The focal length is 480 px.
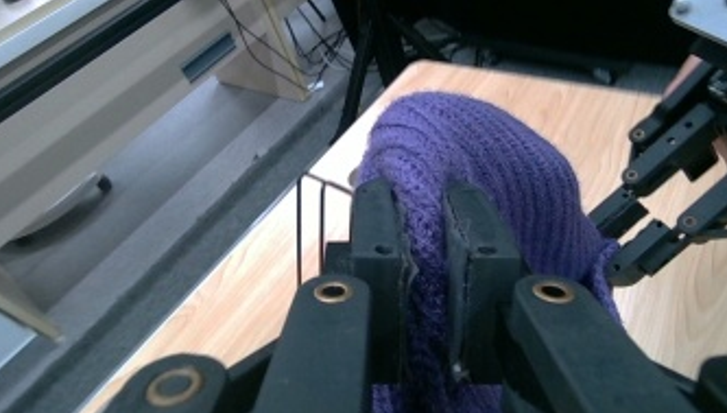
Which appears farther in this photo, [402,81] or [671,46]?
[671,46]

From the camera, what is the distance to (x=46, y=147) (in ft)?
4.00

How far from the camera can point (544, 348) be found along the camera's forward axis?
0.06m

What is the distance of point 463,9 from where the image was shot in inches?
63.29

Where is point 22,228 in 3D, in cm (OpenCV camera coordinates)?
(-89.1, 5.7, 124.1)

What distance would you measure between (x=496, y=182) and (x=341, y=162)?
52.8cm

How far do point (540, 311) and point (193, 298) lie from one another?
54.7 centimetres

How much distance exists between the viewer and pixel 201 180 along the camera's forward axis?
1.67m

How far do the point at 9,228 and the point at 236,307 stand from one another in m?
1.03

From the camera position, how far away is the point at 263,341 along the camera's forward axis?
0.49 m

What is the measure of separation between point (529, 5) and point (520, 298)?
62.30 inches

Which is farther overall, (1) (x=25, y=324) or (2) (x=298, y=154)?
(2) (x=298, y=154)

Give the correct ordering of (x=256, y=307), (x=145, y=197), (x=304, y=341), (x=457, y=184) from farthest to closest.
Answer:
(x=145, y=197), (x=256, y=307), (x=457, y=184), (x=304, y=341)

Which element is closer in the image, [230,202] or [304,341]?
[304,341]

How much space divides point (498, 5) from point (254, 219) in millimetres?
1039

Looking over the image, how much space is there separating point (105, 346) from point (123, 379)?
3.084 feet

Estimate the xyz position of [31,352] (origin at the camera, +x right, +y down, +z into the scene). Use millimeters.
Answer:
(-943, 416, 1359)

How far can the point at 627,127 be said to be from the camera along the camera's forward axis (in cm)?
54.2

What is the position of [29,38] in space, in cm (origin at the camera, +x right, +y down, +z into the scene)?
(-77.8, -39.2, 108.9)

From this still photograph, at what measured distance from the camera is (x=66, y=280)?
1528mm

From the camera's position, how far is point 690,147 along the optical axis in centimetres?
22.6

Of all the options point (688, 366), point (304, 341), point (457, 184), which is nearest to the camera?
point (304, 341)

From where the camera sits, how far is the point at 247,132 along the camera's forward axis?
1.79 metres
